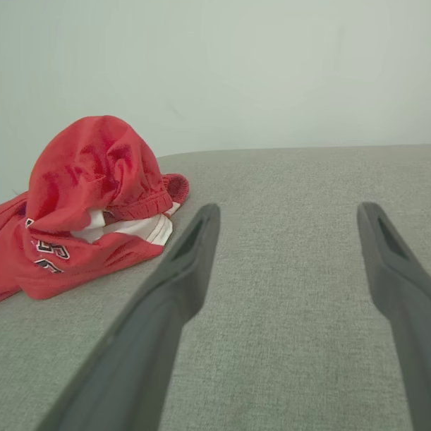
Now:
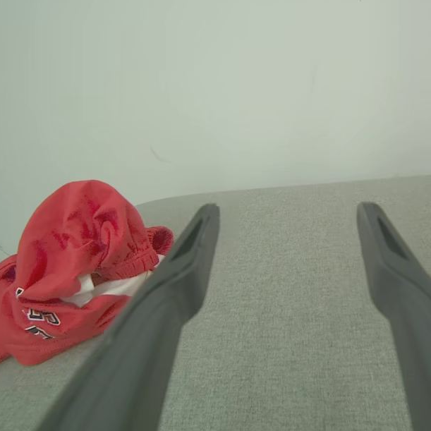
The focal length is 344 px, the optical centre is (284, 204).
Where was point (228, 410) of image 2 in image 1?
[236, 355]
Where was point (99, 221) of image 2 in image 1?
[113, 158]
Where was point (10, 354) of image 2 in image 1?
[20, 287]
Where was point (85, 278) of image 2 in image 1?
[96, 213]
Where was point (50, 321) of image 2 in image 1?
[59, 254]
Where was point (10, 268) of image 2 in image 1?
[23, 203]
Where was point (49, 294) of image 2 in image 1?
[58, 226]
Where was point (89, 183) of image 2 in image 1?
[104, 118]
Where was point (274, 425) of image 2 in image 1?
[283, 372]
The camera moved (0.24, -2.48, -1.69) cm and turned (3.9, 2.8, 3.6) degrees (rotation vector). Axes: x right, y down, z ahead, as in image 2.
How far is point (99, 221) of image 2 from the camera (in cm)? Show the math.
Same point in image 1: (113, 158)
Lens distortion: small
Without the rotation = (113, 158) rotated by (-3.9, -2.8, -3.6) degrees = (91, 192)
Disparity in y = 192 − 221 = -29 px
Pixels from centre = 192 − 204 = -12 px
Depth = (focal length × move down − pixels from centre × move ahead) ÷ disparity = (344 × (-2.48) − (-12) × (-1.69)) ÷ (-29) = (-853.12 − 20.28) ÷ (-29) = -873.4 ÷ (-29) = 30.1 cm
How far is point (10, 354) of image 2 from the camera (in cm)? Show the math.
Same point in image 1: (20, 287)
Lens distortion: too large to triangulate
Depth ≈ 29.1 cm
